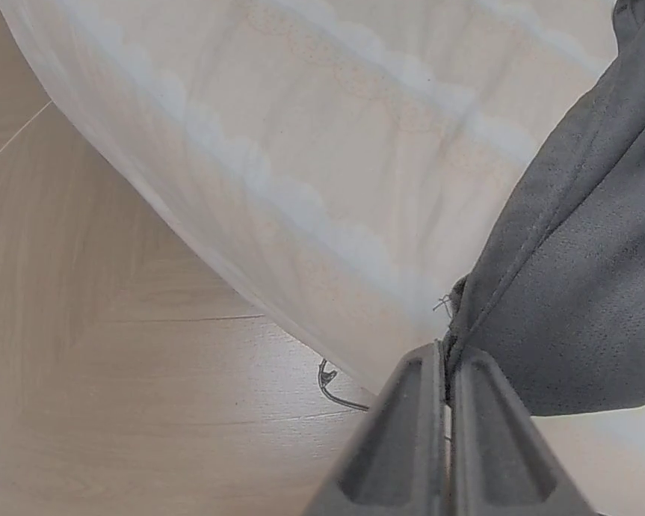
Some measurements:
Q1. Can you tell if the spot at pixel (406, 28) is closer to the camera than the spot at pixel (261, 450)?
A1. Yep.

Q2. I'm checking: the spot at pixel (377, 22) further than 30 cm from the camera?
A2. Nope.

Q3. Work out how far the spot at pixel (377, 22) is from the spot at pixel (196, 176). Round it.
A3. The vector from the spot at pixel (377, 22) to the spot at pixel (196, 176) has a length of 11 cm.

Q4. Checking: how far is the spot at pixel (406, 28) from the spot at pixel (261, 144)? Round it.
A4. distance from the spot at pixel (406, 28) to the spot at pixel (261, 144) is roughly 9 cm

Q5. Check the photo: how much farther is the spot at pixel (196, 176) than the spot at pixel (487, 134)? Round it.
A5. From the viewpoint, the spot at pixel (196, 176) is farther than the spot at pixel (487, 134) by approximately 3 cm.

